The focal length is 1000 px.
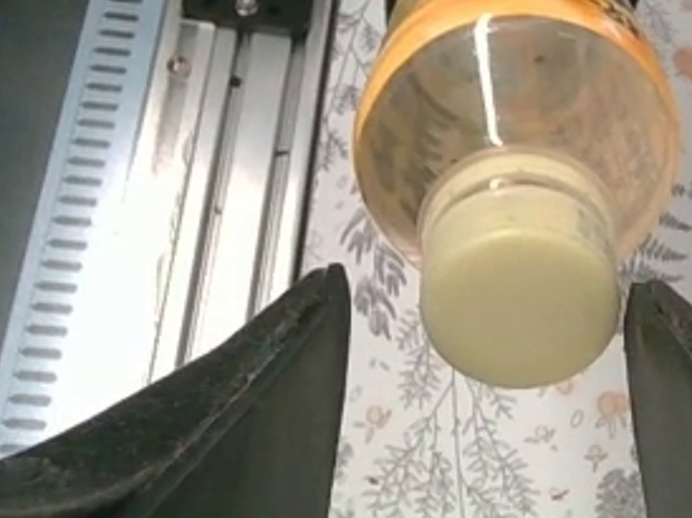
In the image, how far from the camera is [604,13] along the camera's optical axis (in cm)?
17.0

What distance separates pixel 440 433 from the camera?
0.495 meters

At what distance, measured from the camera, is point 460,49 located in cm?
16.6

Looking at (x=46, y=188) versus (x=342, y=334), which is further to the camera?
(x=46, y=188)

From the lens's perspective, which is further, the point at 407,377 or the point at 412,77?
the point at 407,377

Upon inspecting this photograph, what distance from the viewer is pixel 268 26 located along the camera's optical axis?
0.554m

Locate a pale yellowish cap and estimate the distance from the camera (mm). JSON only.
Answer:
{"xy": [519, 289], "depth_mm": 144}

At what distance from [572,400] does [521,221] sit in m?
0.380

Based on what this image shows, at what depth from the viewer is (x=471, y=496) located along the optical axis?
486mm

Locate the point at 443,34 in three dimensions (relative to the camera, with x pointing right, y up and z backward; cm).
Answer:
(1.7, 3.9, -16.8)

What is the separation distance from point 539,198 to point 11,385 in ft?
1.324

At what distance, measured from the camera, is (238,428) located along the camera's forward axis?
9.2 centimetres

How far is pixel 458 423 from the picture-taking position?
0.496m

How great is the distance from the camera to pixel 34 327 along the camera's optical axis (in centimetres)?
50.7

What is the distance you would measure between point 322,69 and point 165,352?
176mm

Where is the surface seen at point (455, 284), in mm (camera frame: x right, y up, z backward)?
(16, -4, -145)

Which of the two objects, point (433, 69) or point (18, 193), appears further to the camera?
point (18, 193)

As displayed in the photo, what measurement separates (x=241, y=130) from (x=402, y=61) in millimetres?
378
